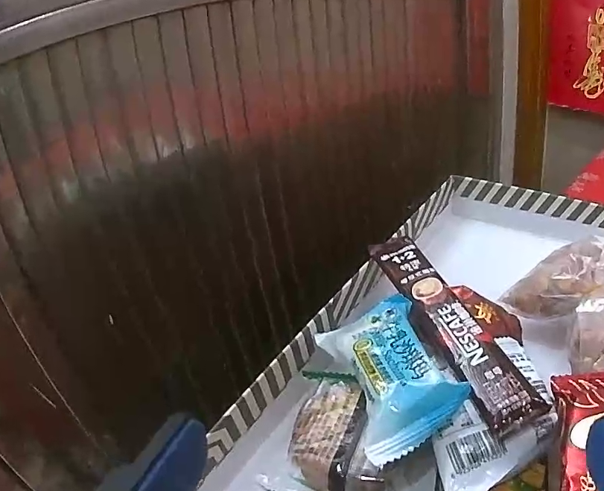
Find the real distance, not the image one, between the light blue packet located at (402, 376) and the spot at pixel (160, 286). 24.9 centimeters
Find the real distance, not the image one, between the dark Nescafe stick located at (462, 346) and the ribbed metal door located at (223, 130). 26.8 centimeters
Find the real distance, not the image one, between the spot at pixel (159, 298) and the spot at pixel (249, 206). 11.3 centimeters
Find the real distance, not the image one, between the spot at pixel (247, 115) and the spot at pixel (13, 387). 28.5 centimeters
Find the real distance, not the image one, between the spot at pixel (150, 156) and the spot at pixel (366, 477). 26.9 centimeters
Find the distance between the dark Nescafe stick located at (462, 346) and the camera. 18.3 centimeters
